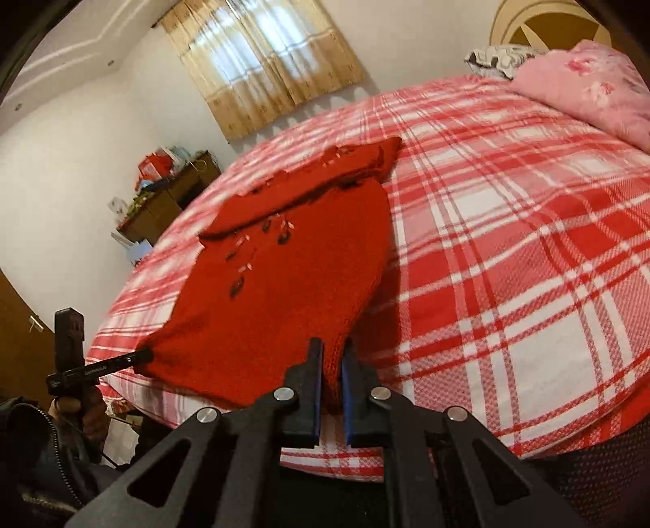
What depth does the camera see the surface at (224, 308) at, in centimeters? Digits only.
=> 26.3
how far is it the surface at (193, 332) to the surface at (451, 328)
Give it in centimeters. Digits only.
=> 26.5
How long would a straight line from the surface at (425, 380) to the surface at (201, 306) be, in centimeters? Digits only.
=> 27.4
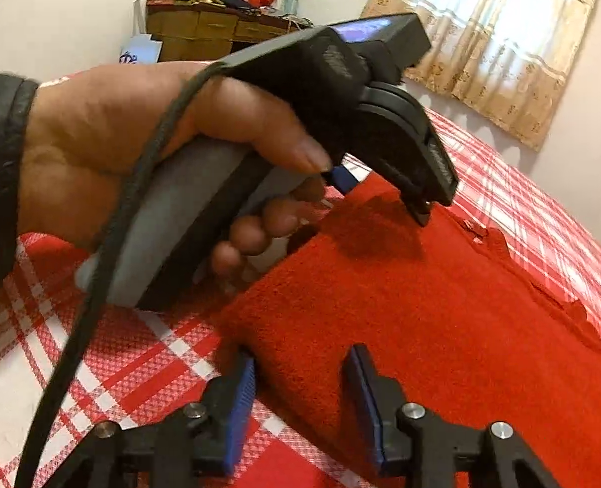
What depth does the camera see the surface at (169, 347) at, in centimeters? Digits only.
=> 11.9
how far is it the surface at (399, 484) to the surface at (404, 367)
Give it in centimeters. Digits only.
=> 5.2
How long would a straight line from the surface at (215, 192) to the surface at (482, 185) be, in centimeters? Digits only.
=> 52.0
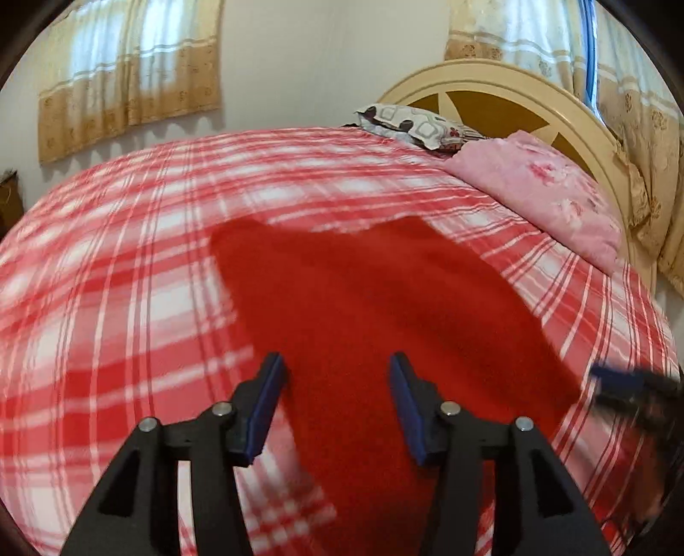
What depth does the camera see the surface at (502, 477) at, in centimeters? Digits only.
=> 5.4
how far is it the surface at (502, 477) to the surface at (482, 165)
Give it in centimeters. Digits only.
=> 67.9
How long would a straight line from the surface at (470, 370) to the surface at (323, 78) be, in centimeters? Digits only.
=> 208.5
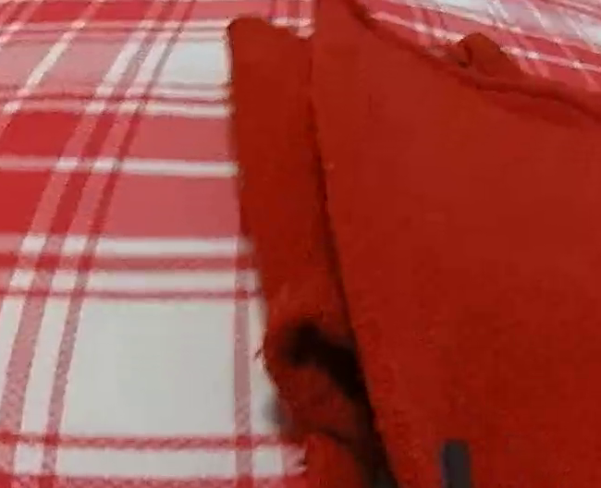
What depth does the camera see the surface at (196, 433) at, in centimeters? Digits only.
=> 11.8
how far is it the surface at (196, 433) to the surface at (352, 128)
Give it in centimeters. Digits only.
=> 11.2
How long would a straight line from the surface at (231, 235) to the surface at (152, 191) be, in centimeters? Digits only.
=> 3.1
